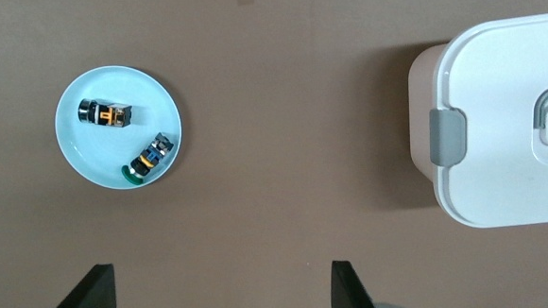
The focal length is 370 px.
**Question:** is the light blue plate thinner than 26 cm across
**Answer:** Yes.

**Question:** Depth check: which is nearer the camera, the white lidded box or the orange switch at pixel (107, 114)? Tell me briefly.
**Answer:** The white lidded box, by the look of it.

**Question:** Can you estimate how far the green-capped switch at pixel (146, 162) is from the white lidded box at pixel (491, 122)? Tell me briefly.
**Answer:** About 43.7 cm apart.

